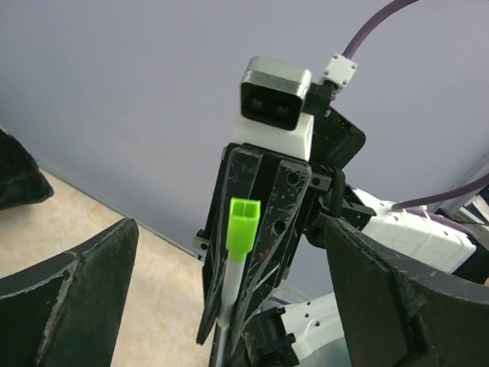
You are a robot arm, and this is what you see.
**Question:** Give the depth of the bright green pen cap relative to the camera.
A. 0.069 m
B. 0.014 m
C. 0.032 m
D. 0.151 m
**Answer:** D.

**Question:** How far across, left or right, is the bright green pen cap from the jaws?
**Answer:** right by 0.006 m

